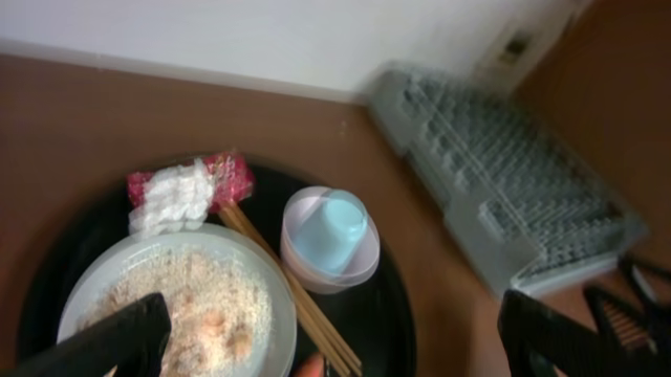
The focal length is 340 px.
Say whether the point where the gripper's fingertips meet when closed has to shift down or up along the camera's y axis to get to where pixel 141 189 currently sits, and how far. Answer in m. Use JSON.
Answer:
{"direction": "up", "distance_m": 0.034}

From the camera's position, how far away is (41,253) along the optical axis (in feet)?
0.963

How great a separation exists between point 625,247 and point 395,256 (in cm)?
65.8

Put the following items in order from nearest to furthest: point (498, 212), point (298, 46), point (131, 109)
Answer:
1. point (131, 109)
2. point (498, 212)
3. point (298, 46)

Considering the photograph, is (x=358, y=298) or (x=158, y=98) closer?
(x=358, y=298)

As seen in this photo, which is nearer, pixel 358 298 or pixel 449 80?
pixel 358 298

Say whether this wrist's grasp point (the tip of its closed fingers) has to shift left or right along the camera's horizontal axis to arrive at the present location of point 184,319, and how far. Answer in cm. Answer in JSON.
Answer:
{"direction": "left", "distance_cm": 12.6}

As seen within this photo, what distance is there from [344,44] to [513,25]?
427 millimetres

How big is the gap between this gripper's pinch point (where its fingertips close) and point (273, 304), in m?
0.277

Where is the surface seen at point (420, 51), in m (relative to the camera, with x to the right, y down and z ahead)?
(0.180, -0.292, 0.720)

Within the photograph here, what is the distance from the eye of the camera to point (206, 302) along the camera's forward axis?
0.997ft

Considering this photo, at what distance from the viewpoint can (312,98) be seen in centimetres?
67.0

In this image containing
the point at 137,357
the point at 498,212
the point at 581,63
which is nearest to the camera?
the point at 137,357

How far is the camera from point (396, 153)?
0.677 m

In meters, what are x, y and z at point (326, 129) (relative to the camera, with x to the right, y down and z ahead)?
(-0.018, -0.109, 0.623)

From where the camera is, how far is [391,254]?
0.468 meters

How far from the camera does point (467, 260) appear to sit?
0.556 m

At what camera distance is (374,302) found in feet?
1.364

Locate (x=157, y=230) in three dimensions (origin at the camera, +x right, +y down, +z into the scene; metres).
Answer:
(-0.174, 0.041, 0.330)

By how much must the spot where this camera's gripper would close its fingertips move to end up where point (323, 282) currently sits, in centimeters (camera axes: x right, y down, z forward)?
(-1.3, 6.7, 27.4)

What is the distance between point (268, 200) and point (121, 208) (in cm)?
16.5

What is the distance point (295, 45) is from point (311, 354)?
0.487 metres

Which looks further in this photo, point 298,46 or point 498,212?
point 298,46

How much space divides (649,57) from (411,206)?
2.246ft

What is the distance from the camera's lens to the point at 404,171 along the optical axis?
0.646 m

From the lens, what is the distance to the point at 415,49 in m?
0.710

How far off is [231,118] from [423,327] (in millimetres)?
404
